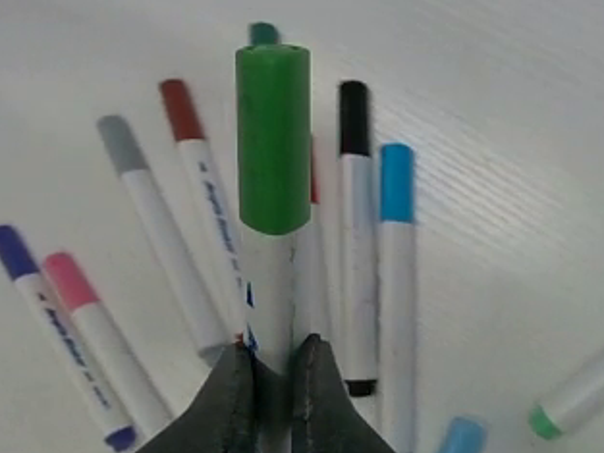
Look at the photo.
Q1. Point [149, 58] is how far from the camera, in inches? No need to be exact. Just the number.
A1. 14

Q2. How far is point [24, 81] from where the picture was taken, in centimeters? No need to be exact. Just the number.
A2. 37

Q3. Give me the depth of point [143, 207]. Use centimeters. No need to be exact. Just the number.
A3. 33

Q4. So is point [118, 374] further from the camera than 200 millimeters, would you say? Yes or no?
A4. Yes.

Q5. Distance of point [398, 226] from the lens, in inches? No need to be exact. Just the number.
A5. 11

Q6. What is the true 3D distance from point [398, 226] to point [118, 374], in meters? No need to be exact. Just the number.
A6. 0.14

